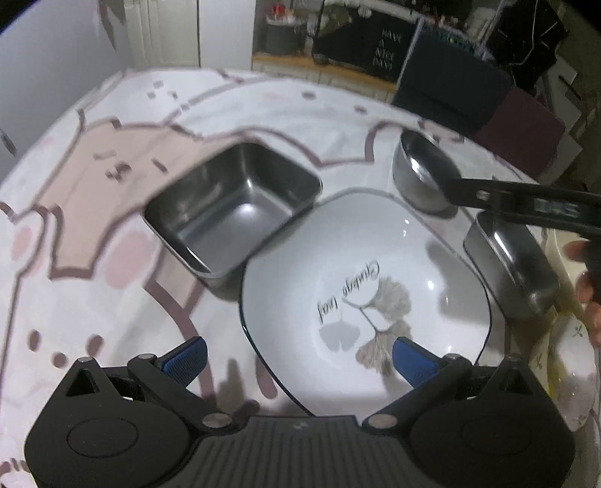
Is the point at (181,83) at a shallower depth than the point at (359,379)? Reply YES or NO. NO
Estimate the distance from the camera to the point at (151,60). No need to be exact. 162 cm
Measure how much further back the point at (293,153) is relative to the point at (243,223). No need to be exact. 6 cm
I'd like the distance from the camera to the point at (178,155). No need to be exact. 30 cm
